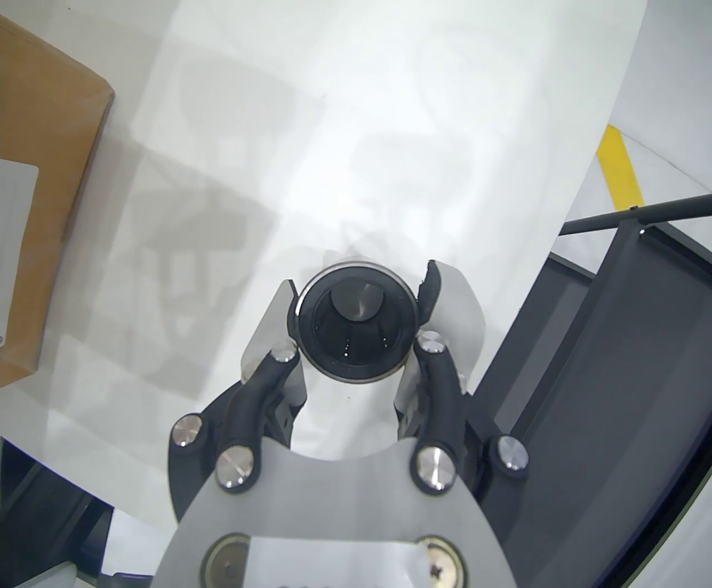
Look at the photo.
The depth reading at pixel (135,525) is 19.2 in.
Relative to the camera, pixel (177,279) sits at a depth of 7.1 in.
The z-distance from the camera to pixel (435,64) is 5.9 in.
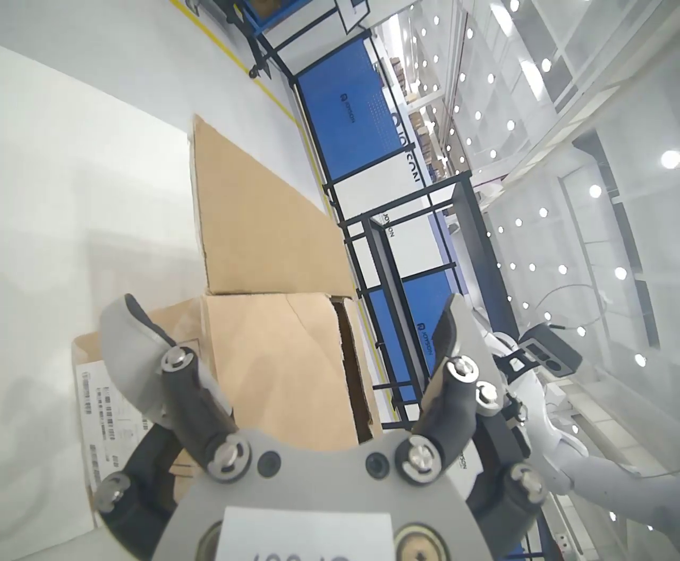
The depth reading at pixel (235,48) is 80.6 in.
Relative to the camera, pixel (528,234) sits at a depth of 187.7 in.
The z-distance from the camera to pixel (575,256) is 167.7 in.
